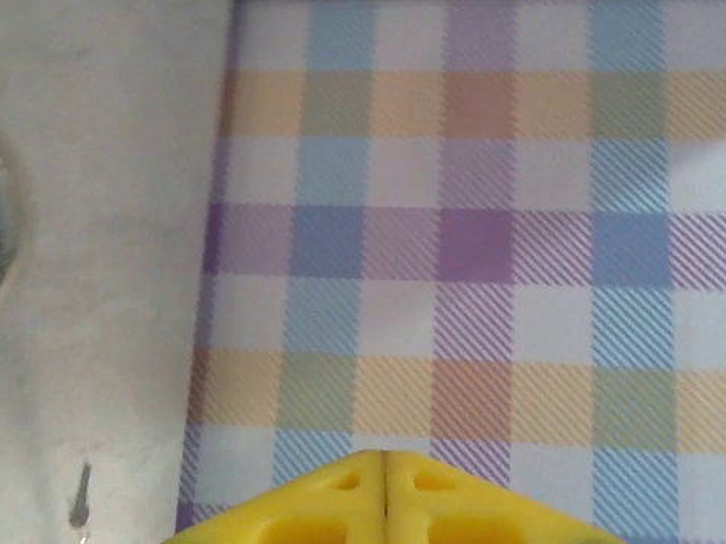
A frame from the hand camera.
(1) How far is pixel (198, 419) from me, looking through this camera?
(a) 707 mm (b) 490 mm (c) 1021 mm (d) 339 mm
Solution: a
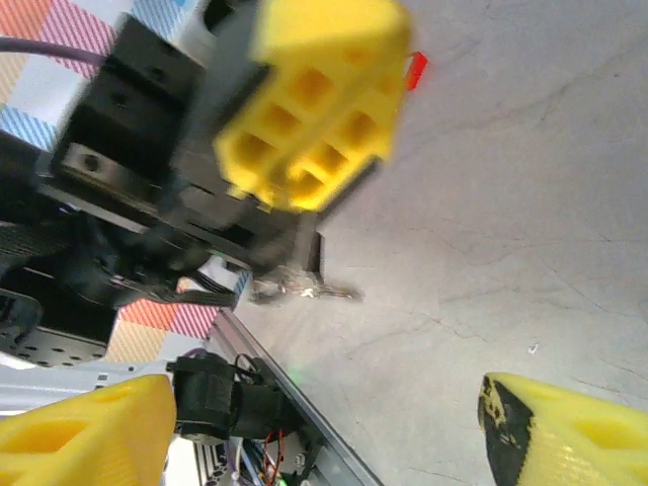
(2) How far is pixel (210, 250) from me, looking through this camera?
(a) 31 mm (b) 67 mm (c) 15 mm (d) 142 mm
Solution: d
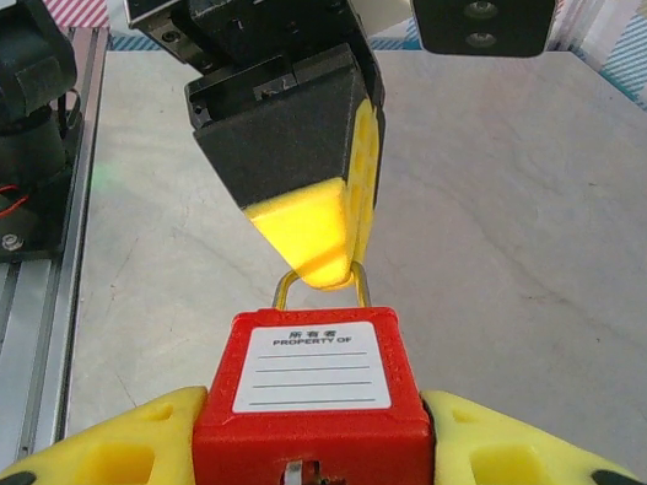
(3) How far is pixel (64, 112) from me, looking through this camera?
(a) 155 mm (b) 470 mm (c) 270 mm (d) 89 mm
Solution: b
